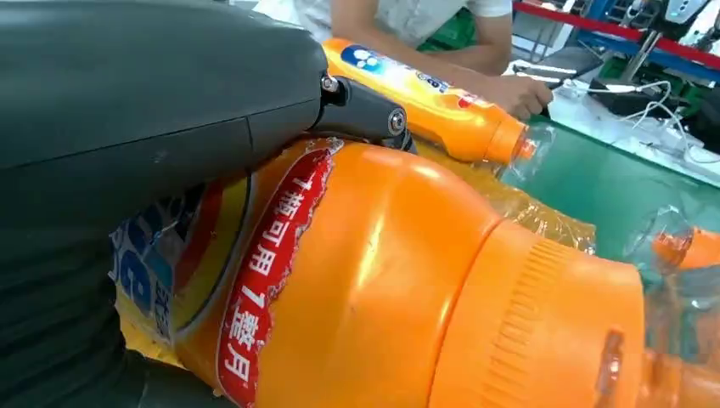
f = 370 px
Query: Measure the straight-line distance from point (625, 193) to point (677, 170). In millimetres, please. Number only.
Result: 168
Query: Could you check which is nearer to the camera, point (669, 133) or point (677, 170)?
Result: point (677, 170)
Query: distance point (669, 133) and point (622, 179)
In millimetres, please. Number only.
Result: 311
